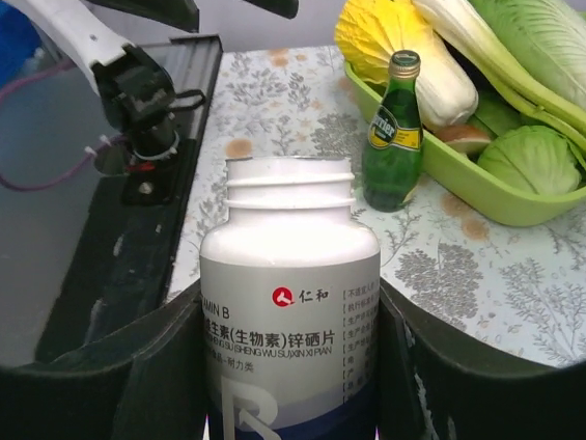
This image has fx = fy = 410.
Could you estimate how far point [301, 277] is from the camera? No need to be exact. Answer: 9 centimetres, roughly.
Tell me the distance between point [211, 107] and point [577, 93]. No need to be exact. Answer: Approximately 49 centimetres.
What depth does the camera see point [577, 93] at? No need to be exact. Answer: It's roughly 41 centimetres from the lens.
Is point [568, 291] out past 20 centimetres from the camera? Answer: yes
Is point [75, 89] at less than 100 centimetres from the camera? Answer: yes
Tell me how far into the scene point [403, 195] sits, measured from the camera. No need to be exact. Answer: The camera is 46 centimetres from point [403, 195].
